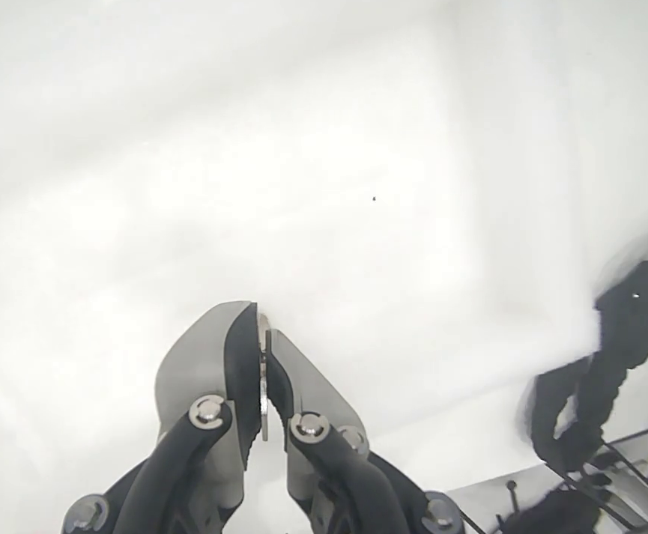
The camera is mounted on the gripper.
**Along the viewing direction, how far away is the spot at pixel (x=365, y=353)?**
233mm.

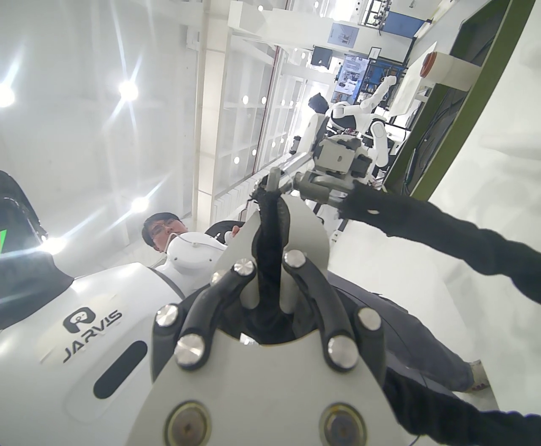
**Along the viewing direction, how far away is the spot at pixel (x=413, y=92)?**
1694mm.

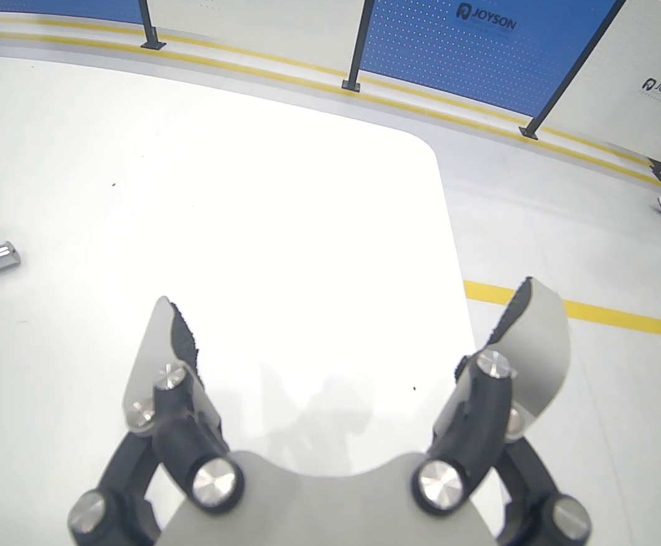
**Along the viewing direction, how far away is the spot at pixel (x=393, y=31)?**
1940mm.

